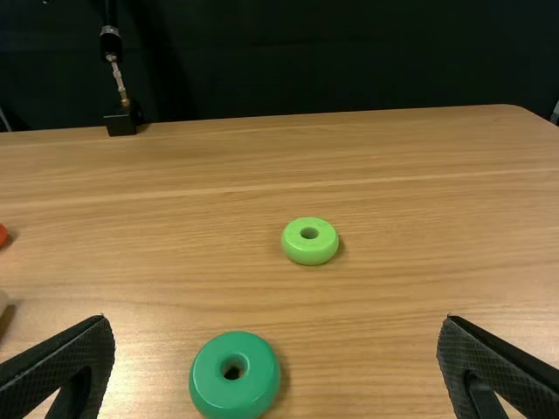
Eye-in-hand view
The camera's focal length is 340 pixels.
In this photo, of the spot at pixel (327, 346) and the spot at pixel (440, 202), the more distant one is the spot at pixel (440, 202).
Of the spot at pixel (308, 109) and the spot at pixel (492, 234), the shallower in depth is the spot at pixel (492, 234).
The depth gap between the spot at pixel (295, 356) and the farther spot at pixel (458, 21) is 0.388 m.
